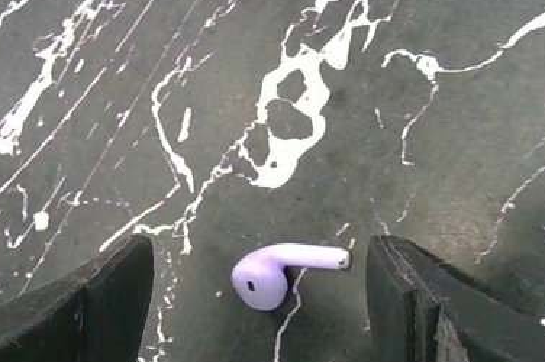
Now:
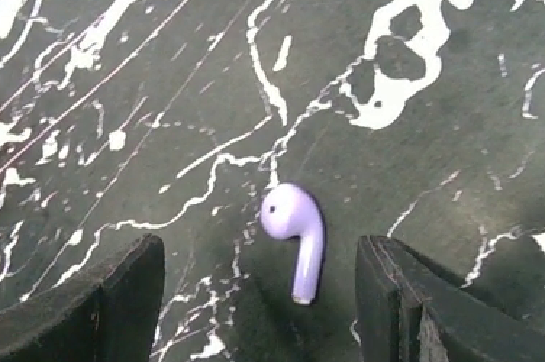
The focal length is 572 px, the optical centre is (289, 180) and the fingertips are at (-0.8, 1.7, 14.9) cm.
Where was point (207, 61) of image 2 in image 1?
[118, 138]
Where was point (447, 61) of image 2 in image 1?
[330, 118]
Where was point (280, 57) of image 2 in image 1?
[183, 128]
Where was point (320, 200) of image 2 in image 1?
[230, 260]
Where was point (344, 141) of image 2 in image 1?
[246, 202]
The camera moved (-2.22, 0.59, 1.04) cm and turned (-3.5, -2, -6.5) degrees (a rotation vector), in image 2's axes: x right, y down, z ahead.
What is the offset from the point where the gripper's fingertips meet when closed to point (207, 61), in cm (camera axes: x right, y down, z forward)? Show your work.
Same point in image 1: (118, 138)
Lens distortion: small
With the camera's turn undone = (118, 138) rotated by (3.5, 2, 6.5) degrees = (146, 85)
Shift in x = 146 - 207 = -61 px
Pixels from centre = 146 - 289 = -143 px
Depth = (focal length * move right - pixels from centre * move ahead) / shift = (572 * (-2.22) - (-143) * 1.04) / (-61) = (-1269.84 - (-148.72)) / (-61) = -1121.12 / (-61) = 18.4 cm
Right of the camera = (x - centre x) * depth / focal length = (207 - 289) * 18.4 / 572 = -2.6 cm
Down from the camera = (y - centre y) * depth / focal length = (61 - 180) * 18.4 / 572 = -3.8 cm
From the fingertips = (right, down, depth) - fingertips = (-2.6, -3.8, 18.4) - (-0.8, 1.7, 14.9) = (-1.8, -5.5, 3.5) cm
Between the fingers? no
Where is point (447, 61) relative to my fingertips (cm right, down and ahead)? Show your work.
Same point in image 1: (330, 118)
Lens distortion: small
With the camera's turn undone = (330, 118) rotated by (3.5, 2, 6.5) degrees = (359, 88)
Shift in x = 359 - 447 = -88 px
Pixels from centre = 359 - 289 = 70 px
Depth = (focal length * move right - pixels from centre * move ahead) / shift = (572 * (-2.22) - 70 * 1.04) / (-88) = (-1269.84 - 72.8) / (-88) = -1342.64 / (-88) = 15.3 cm
Right of the camera = (x - centre x) * depth / focal length = (447 - 289) * 15.3 / 572 = 4.2 cm
Down from the camera = (y - centre y) * depth / focal length = (61 - 180) * 15.3 / 572 = -3.2 cm
From the fingertips = (right, down, depth) - fingertips = (4.2, -3.2, 15.3) - (-0.8, 1.7, 14.9) = (5.0, -4.9, 0.4) cm
Between the fingers? no
